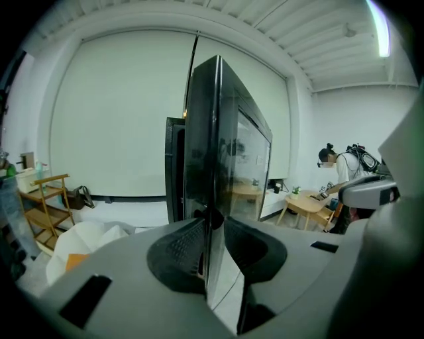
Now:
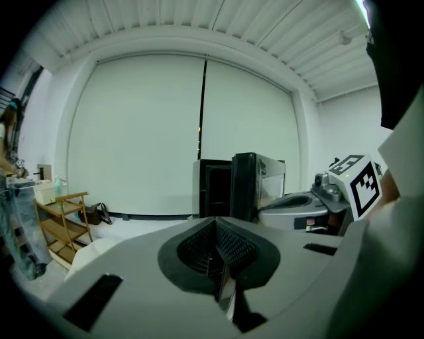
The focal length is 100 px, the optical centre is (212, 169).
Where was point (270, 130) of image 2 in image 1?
[261, 112]
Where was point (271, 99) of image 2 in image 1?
[264, 82]
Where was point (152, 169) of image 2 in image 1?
[132, 148]
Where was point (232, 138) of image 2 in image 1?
hidden
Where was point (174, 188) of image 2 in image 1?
[156, 167]
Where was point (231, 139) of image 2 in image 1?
hidden
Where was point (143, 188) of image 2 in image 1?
[123, 168]
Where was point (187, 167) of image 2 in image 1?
hidden
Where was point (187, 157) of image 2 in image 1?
hidden
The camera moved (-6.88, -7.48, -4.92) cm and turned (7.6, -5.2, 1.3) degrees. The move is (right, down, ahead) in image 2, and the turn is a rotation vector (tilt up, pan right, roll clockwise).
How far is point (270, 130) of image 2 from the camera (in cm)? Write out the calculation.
Same point in image 1: (261, 112)
Lens distortion: too large to triangulate
Depth by eye ≈ 128.2 cm
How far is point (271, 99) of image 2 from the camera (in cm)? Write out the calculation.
Same point in image 1: (264, 82)
Lens distortion: too large to triangulate
Depth by eye ≈ 130.1 cm
